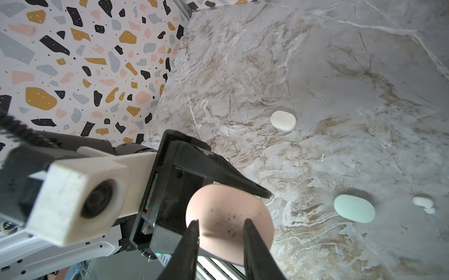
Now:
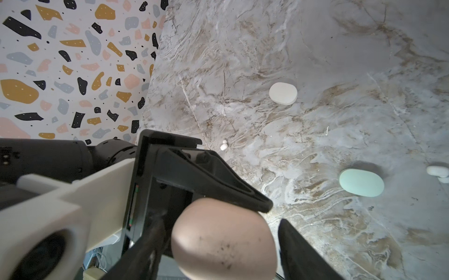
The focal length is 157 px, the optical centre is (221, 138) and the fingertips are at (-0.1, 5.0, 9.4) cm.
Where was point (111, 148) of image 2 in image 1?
[130, 149]
